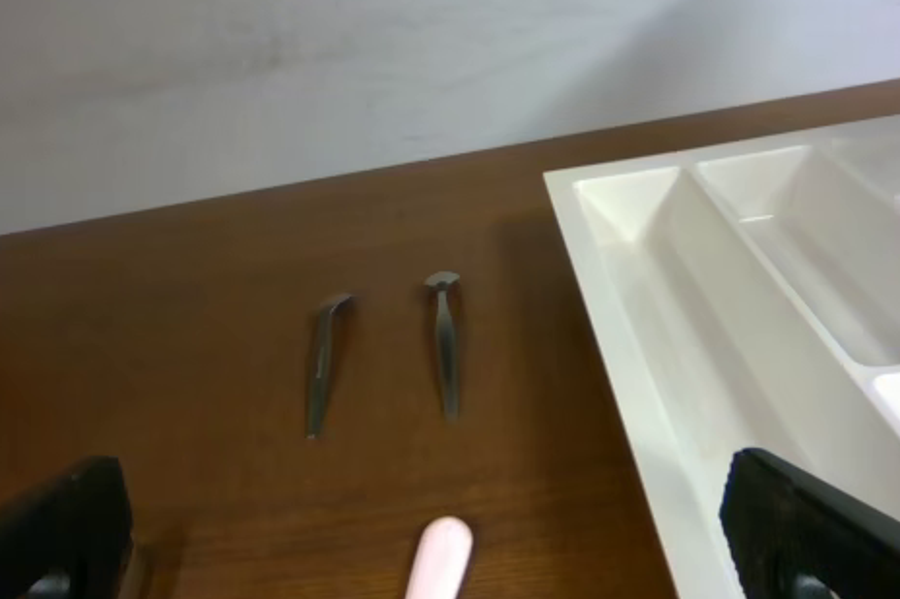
**Consider two claims. First: the pink-handled utensil @ [443, 551] is farther from the lens than the grey utensil @ [443, 280]. Second: the grey utensil @ [443, 280] is farther from the lens than the pink-handled utensil @ [443, 551]. Which one is correct, the first claim or the second claim?**
the second claim

**Suppose a depth-based mist overlay is applied to the picture. Which of the grey utensil @ [443, 280] or the pink-handled utensil @ [443, 551] would be hidden less by the mist?**
the pink-handled utensil

